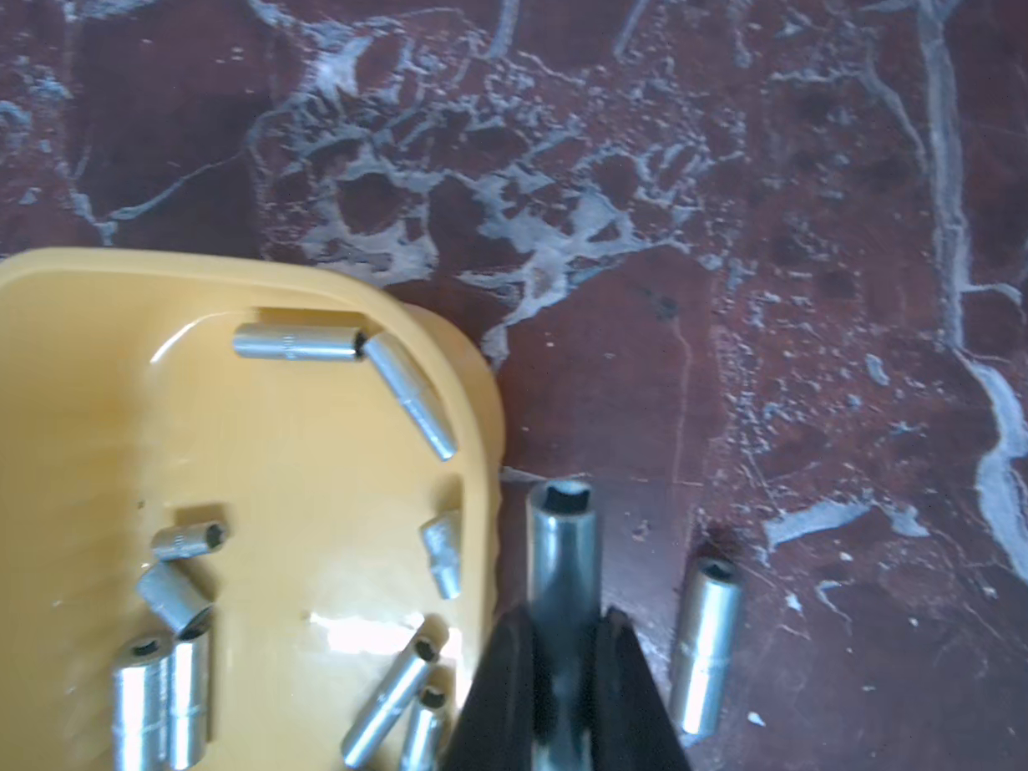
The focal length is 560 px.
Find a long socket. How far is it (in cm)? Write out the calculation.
Location: (407, 675)
Opposite edges: (346, 766), (430, 640)
Size in the image = √((430 - 346)² + (766 - 640)²) = 151 px
Actual size ≈ 5.0 cm
Depth = focal length · actual size / size in the image = 560 · 5.0 / 151 = 18.5 cm
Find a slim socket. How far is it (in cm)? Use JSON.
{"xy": [707, 623], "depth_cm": 17.6}
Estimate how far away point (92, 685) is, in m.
0.206
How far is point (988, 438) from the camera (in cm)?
17.6
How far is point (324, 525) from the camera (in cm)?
20.7
